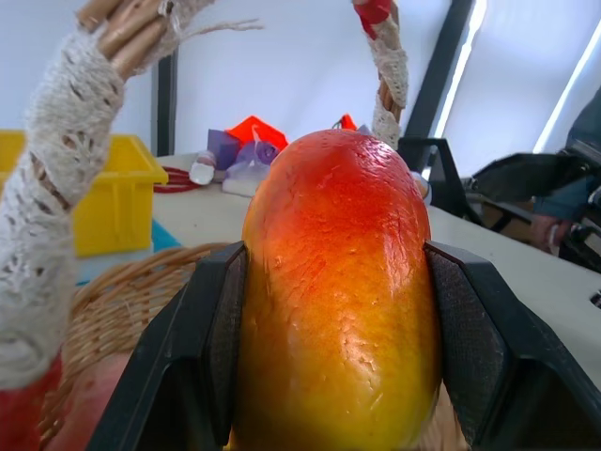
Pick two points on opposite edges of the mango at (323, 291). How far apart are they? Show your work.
True size ≈ 4.4 cm
Opposite edges: (246, 288), (433, 297)
Apparent size = sqrt((433 - 246)^2 + (297 - 288)^2) = 187 px
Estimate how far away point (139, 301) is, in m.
0.22
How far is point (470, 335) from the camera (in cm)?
7.1
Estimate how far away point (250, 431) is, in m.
0.07
